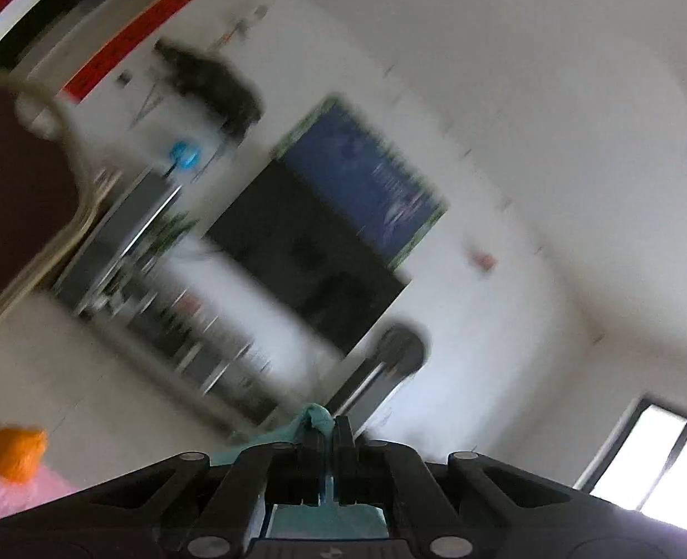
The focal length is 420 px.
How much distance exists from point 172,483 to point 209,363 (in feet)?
7.900

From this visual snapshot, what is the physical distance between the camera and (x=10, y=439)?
1.458 feet

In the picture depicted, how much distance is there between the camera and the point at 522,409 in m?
3.109

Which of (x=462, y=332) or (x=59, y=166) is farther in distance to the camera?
(x=462, y=332)

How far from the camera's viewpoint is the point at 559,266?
3.065 m

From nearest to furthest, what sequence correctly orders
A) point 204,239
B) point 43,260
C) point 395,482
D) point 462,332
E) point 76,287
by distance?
point 395,482, point 43,260, point 76,287, point 204,239, point 462,332

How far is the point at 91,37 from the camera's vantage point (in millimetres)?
2376

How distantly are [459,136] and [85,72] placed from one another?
8.848ft

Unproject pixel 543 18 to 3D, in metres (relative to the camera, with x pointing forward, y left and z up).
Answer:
(1.622, -1.005, 1.359)

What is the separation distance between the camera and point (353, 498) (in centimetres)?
9.5

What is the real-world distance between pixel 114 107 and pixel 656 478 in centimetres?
450.2

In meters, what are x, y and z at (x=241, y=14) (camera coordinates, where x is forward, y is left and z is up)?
(2.432, 0.694, 1.899)

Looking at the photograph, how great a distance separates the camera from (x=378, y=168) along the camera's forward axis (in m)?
2.733

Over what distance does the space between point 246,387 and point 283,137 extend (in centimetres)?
163.5

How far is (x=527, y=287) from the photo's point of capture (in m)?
3.075

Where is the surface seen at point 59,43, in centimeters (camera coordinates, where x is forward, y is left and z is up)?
(241.3, 229.9, 205.3)

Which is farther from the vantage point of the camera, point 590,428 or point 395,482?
point 590,428

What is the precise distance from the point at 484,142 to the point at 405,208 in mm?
765

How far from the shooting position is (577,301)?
126.48 inches

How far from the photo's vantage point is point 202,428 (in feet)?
7.448

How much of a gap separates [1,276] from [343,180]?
7.804ft

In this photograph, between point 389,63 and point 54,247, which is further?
point 389,63

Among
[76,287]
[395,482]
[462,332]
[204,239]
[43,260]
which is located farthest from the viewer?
[462,332]
